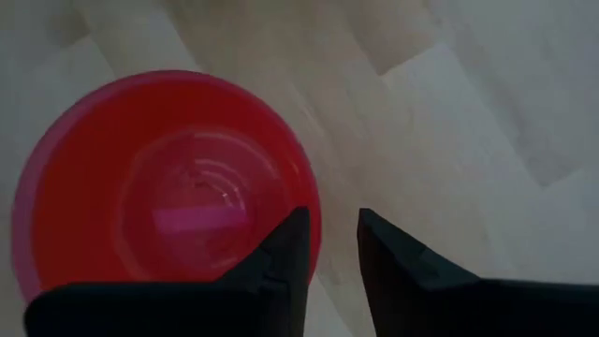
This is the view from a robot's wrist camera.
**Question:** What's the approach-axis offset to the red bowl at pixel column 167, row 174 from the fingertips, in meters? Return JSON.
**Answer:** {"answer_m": 0.020}

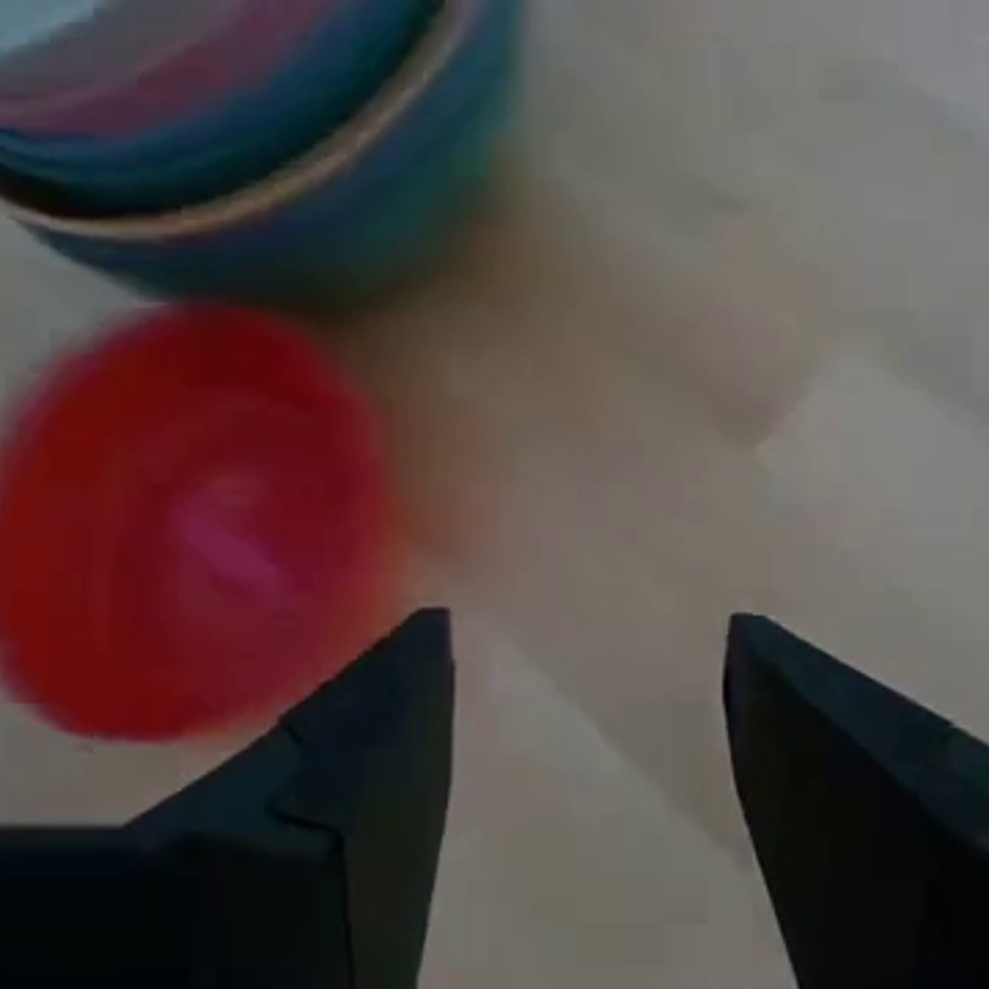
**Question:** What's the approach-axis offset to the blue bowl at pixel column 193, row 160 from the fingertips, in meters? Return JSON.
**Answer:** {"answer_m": 0.115}

